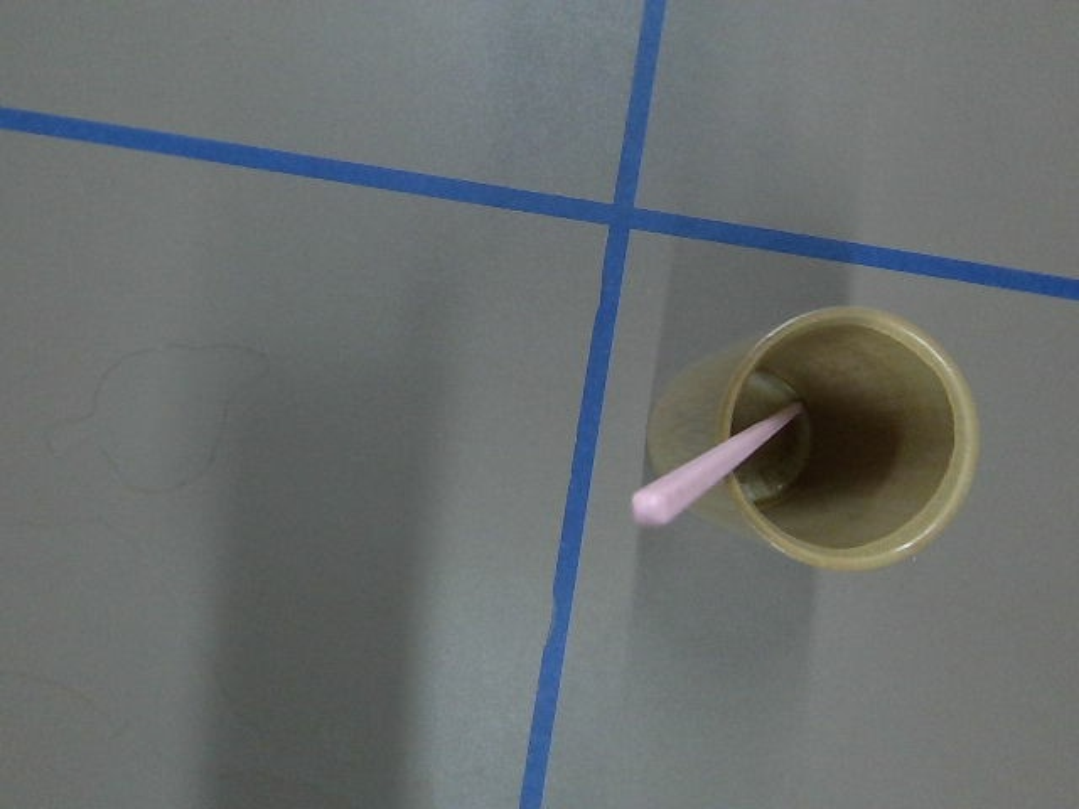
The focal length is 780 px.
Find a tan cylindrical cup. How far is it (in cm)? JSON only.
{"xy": [852, 489], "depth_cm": 29.9}
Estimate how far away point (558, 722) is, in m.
0.363
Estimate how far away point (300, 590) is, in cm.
36.1
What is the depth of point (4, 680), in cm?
35.5
